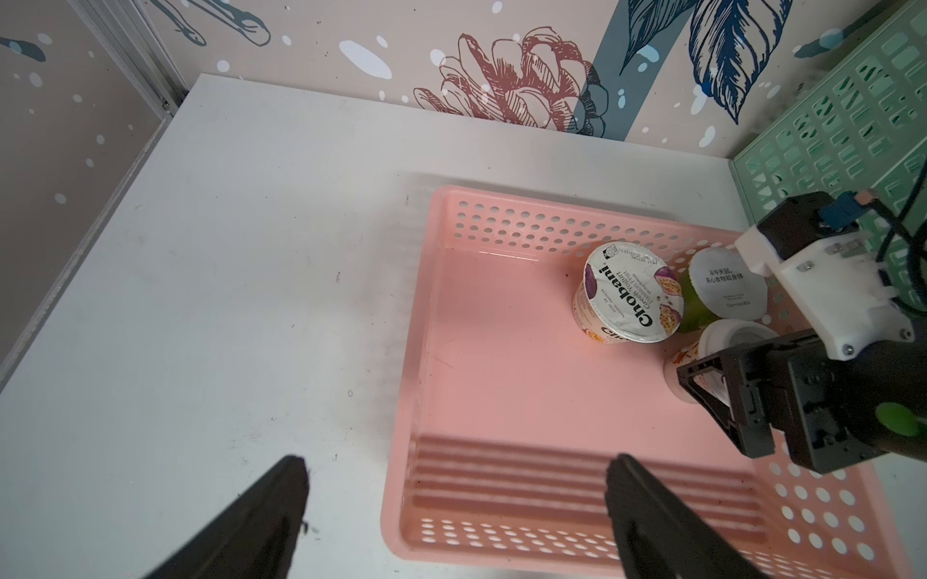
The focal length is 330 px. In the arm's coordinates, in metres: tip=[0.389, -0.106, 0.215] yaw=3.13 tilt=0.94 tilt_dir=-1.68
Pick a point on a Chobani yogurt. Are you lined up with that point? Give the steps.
Chobani yogurt: at (629, 294)
Where the gripper would land if lowered straight down: (428, 461)
Gap right in the image ≈ 0.175 m
Gap up in the image ≈ 0.126 m
Image right, in the arm's axes = (cos(yaw), sin(yaw)) = (cos(3.13), sin(3.13)) = (-1.000, 0.012)
Image up, in the arm's axes = (-sin(yaw), cos(yaw)) = (-0.012, -1.000)
Move = gap right × image right + gap up × image up = 0.175 × (-1.000, 0.012) + 0.126 × (-0.012, -1.000) = (-0.177, -0.124) m
New position = tip + move = (0.389, -0.106) + (-0.177, -0.124) = (0.212, -0.230) m
Distance to move = √((-0.177)² + (-0.124)²) = 0.216 m
Lined up (within 0.02 m)? 0.216 ≥ 0.02, so no
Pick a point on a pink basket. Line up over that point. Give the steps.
Pink basket: at (526, 403)
Where the gripper would land if lowered straight down: (428, 461)
Gap right in the image ≈ 0.088 m
Gap up in the image ≈ 0.045 m
Image right, in the arm's axes = (cos(yaw), sin(yaw)) = (cos(3.13), sin(3.13)) = (-1.000, 0.012)
Image up, in the arm's axes = (-sin(yaw), cos(yaw)) = (-0.012, -1.000)
Move = gap right × image right + gap up × image up = 0.088 × (-1.000, 0.012) + 0.045 × (-0.012, -1.000) = (-0.089, -0.044) m
New position = tip + move = (0.389, -0.106) + (-0.089, -0.044) = (0.300, -0.150) m
Distance to move = √((-0.089)² + (-0.044)²) = 0.099 m
Lined up before the move (within 0.02 m)? 0.099 ≥ 0.02, so no
